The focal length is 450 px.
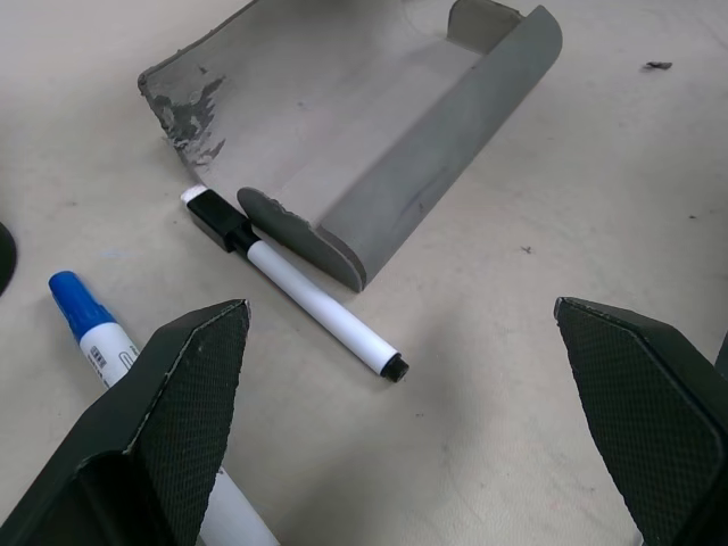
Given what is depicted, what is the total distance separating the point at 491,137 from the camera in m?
0.192

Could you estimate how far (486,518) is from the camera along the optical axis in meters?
0.120

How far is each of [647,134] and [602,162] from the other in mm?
30

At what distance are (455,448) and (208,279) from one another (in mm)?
105

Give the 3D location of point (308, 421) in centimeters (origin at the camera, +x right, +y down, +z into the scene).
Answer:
(-1.7, 4.5, 13.6)

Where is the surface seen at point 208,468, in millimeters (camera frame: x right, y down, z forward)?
(-26, 32, 75)

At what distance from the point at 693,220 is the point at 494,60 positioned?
0.321 ft

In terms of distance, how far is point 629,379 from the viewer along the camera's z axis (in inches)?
2.93

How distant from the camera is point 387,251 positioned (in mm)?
156

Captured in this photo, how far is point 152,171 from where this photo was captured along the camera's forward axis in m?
0.201

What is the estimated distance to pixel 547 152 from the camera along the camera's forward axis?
7.54 inches

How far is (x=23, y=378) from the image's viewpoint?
0.149 metres

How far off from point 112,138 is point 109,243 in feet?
0.217

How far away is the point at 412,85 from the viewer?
0.721 feet

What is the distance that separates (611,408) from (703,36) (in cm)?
25.2

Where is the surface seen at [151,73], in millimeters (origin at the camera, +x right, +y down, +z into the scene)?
(-72, -68, 151)

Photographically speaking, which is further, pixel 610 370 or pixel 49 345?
pixel 49 345

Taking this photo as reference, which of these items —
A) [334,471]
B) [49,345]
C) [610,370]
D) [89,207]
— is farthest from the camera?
[89,207]

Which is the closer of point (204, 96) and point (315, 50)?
point (204, 96)

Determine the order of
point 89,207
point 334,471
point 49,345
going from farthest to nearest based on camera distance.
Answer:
point 89,207 → point 49,345 → point 334,471

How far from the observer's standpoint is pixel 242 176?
194mm

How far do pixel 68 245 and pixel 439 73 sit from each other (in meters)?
0.186

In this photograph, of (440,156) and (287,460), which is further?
(440,156)
